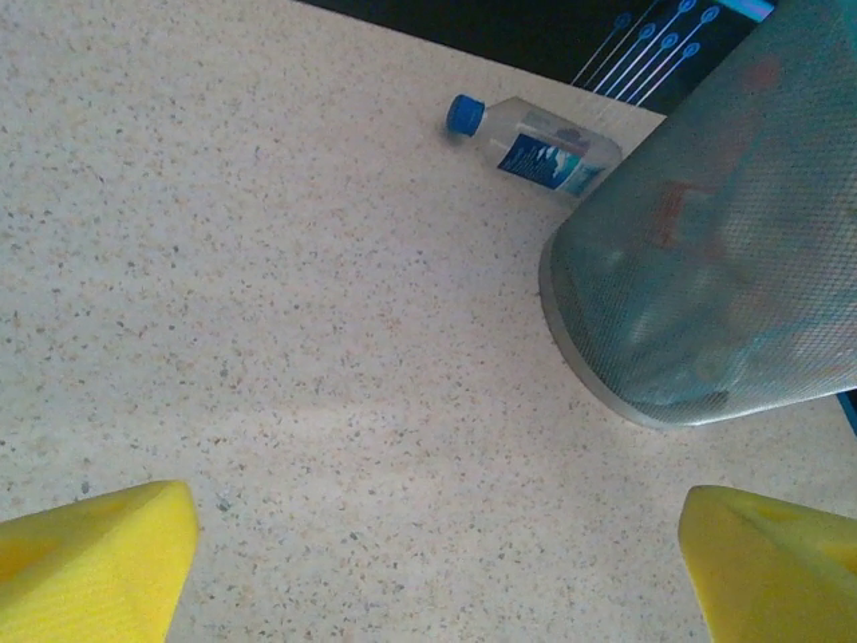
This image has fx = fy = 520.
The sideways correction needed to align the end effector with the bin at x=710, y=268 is 16.1 centimetres right.
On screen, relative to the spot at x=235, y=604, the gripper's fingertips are higher.
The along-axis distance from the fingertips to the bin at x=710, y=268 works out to 22.1 centimetres.
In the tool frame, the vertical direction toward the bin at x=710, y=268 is down.
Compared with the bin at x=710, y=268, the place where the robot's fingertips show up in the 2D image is lower.
